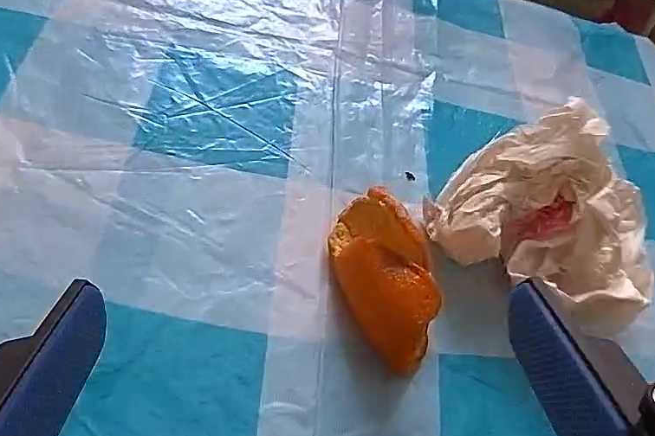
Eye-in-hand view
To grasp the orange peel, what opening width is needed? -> ~0.029 meters
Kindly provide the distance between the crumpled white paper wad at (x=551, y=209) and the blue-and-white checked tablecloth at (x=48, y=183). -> ~0.168 meters
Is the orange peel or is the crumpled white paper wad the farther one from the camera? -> The crumpled white paper wad
